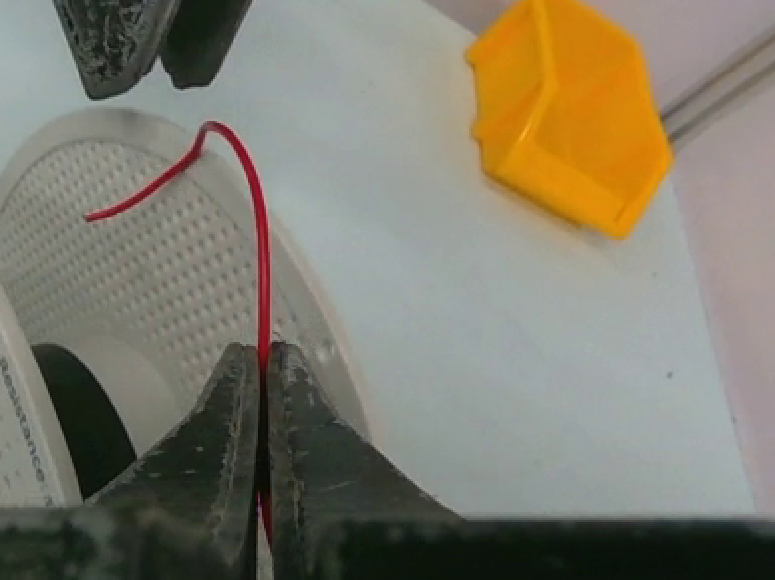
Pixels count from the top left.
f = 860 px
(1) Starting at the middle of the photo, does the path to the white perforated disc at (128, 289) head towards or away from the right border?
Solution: away from
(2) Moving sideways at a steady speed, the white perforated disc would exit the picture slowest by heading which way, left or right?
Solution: right
